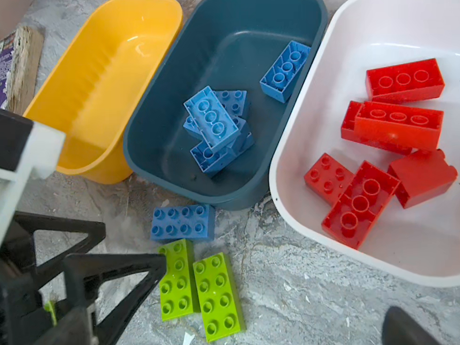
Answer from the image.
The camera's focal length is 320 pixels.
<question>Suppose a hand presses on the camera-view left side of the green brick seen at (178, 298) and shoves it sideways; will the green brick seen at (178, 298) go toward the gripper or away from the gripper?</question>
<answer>toward the gripper</answer>
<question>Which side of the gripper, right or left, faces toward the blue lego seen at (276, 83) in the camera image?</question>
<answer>right</answer>
